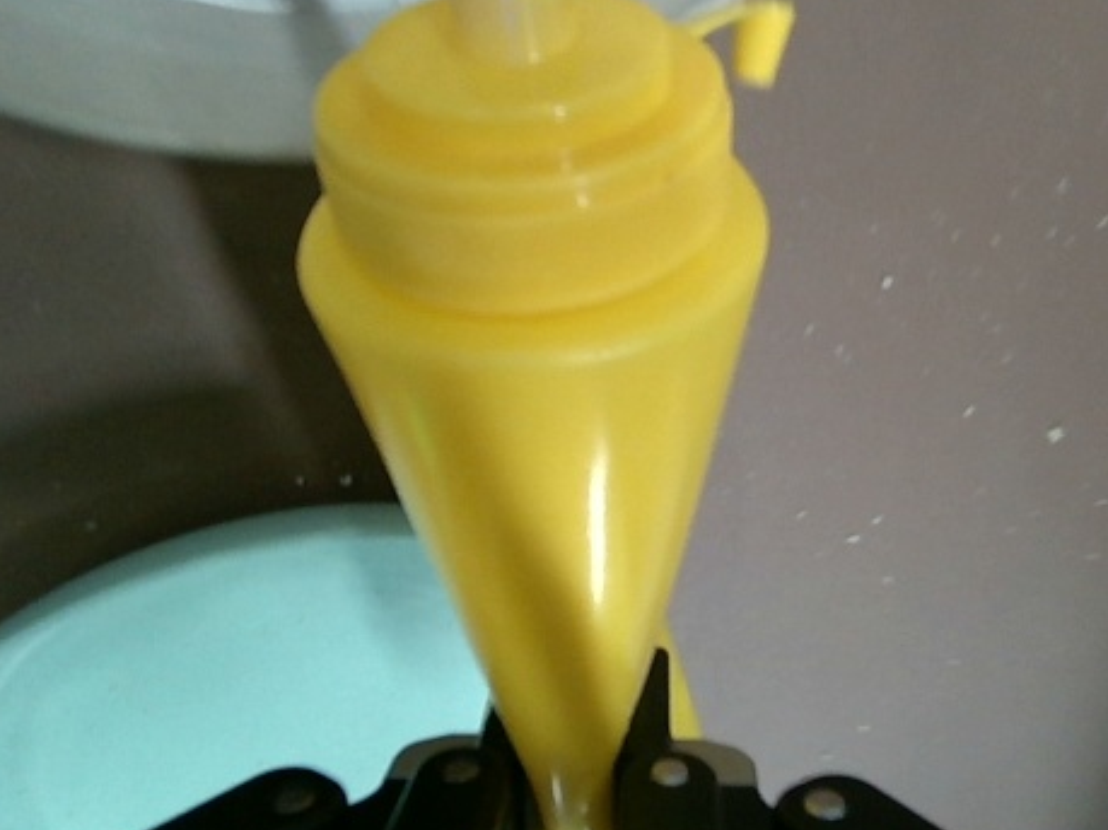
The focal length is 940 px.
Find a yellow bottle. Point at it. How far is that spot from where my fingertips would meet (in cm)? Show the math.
Where the fingertips would meet: at (593, 703), depth ≈ 16.4 cm
Yellow bottle: at (534, 244), depth ≈ 9.7 cm
Ahead = object depth - fingertip depth = 9.7 - 16.4 = -6.7 cm
Right of the fingertips ≈ -0.2 cm
Down from the fingertips ≈ -7.2 cm
Straight-line distance = sqrt(ahead^2 + right^2 + down^2) = sqrt((-6.7)^2 + (-0.2)^2 + (-7.2)^2) = 9.8 cm
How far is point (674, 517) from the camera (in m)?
0.125
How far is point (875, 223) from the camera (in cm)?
23.9
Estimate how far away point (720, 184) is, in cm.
11.0
